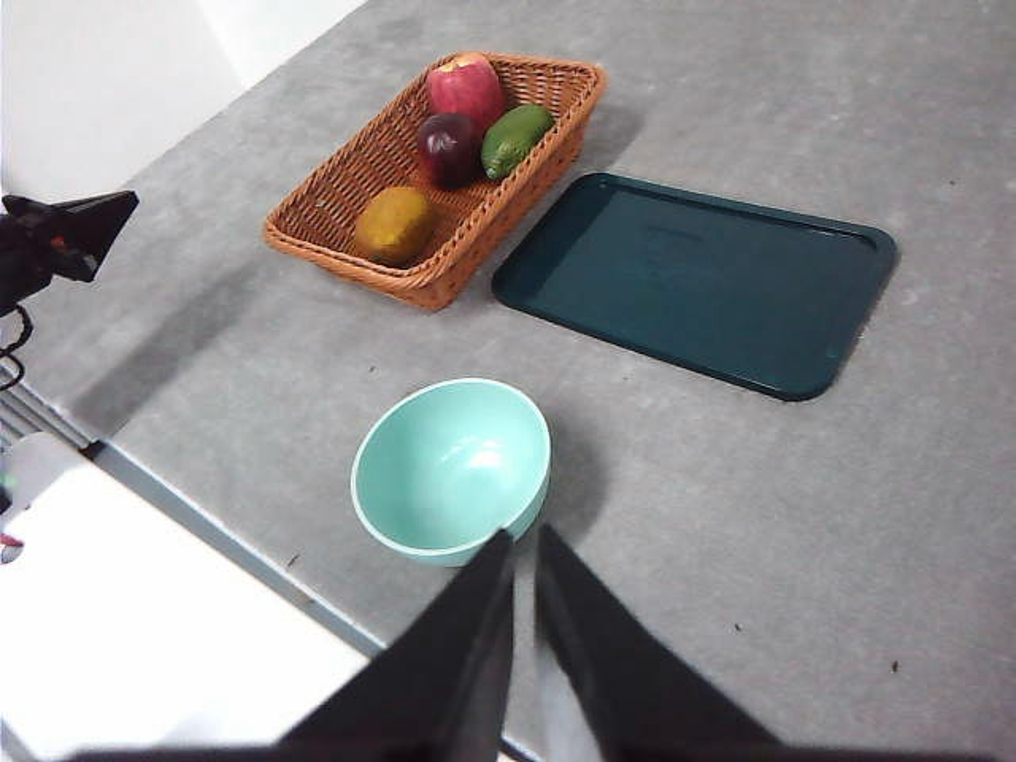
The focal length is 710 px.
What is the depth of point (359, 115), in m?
0.806
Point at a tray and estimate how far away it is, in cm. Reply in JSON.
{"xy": [308, 226], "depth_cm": 62.2}
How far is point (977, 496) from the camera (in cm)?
38.9
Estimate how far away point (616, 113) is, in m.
0.694
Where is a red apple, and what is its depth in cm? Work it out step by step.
Position in the image: (464, 86)
Edges: (437, 112), (499, 79)
Span in the image = √((499 − 437)² + (112 − 79)²) = 70 px
Physical span ≈ 6.4 cm
Distance = focal length × physical span ÷ span in the image = 710 × 6.4 ÷ 70 = 64.9 cm
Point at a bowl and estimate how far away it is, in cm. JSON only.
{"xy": [453, 464], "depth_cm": 45.6}
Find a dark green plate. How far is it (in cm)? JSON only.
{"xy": [746, 294], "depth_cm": 51.0}
